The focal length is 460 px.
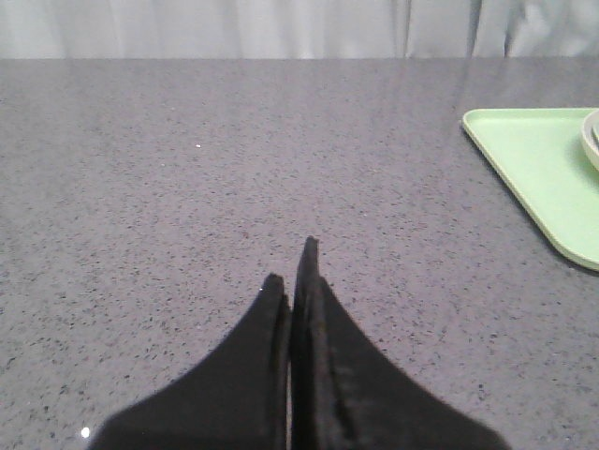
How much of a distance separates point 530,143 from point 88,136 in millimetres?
476

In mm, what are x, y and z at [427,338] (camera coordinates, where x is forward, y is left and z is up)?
(290, -80, -84)

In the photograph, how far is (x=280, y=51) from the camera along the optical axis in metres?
0.708

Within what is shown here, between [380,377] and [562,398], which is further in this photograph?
[562,398]

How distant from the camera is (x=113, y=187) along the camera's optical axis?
16.63 inches

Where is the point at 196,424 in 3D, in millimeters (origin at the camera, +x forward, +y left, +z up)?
(57, 13, -27)

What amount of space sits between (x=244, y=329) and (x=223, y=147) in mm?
409

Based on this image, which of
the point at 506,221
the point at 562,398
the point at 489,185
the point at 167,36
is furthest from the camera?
the point at 167,36

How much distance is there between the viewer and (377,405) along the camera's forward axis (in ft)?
0.214

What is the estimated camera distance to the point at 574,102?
0.593 m

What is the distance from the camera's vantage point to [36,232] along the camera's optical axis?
0.367 meters

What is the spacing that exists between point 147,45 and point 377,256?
0.524 meters

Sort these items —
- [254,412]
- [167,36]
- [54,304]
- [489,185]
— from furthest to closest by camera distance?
[167,36] > [489,185] > [54,304] > [254,412]

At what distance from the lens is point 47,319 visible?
297mm

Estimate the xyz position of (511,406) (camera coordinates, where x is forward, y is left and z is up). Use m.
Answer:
(0.254, -0.116, -0.111)

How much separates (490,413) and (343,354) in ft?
0.700

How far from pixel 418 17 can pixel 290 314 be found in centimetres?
67.1

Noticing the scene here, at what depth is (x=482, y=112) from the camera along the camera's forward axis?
53.4 cm

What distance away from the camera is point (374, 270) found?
338 millimetres

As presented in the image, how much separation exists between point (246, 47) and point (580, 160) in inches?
18.72

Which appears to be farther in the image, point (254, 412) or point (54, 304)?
point (54, 304)

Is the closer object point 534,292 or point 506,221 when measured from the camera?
point 534,292

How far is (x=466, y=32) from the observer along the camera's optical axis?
0.707 m
